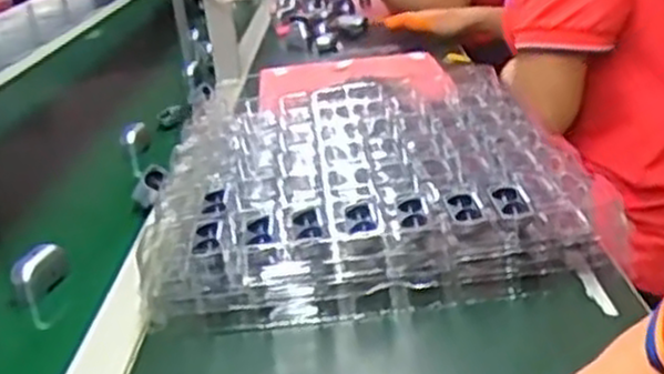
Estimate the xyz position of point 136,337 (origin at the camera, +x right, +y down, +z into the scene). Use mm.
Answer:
(-137, 106, 601)

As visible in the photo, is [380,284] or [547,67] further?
[547,67]

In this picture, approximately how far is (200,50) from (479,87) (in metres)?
0.73

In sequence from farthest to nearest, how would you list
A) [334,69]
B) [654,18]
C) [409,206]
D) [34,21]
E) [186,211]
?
[34,21]
[334,69]
[654,18]
[186,211]
[409,206]

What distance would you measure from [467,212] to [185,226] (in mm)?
213

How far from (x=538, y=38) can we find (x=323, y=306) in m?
0.49

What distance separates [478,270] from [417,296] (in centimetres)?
4.7

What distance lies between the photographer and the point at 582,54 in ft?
3.07

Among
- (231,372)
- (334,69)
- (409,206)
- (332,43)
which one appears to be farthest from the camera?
(332,43)

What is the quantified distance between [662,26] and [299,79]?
523 millimetres

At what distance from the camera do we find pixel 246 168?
31.88 inches

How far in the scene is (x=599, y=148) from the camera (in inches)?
38.21

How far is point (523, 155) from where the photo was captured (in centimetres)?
77.7

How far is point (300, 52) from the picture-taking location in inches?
57.88

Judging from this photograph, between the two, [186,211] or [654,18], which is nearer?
[186,211]

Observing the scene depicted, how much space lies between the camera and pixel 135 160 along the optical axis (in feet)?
3.36

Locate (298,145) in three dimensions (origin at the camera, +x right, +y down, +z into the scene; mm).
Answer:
(-34, -42, 885)

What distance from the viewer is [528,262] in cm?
60.3

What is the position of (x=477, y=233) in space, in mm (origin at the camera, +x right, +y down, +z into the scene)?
(104, 33, 606)

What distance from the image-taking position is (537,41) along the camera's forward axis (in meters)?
0.95

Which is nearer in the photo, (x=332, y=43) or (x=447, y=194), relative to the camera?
(x=447, y=194)

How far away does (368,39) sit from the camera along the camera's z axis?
153.0 cm

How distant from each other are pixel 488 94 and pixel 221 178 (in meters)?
0.33
